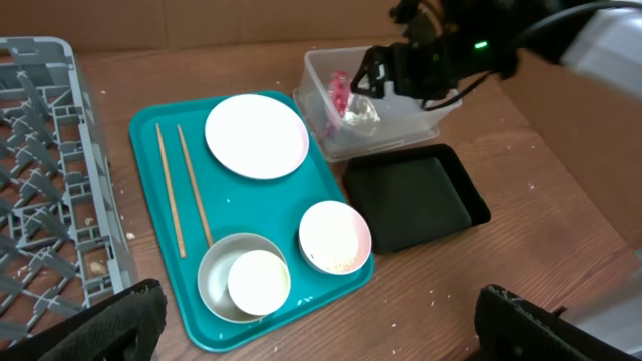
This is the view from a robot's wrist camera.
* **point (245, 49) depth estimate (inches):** 28.1
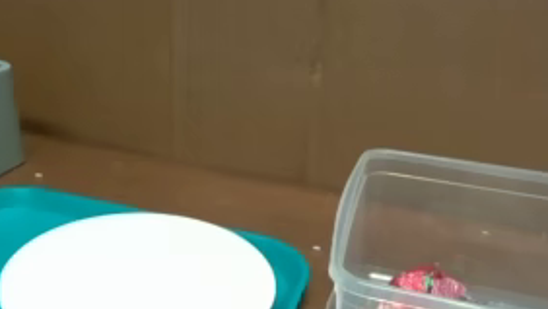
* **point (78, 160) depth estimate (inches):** 26.2
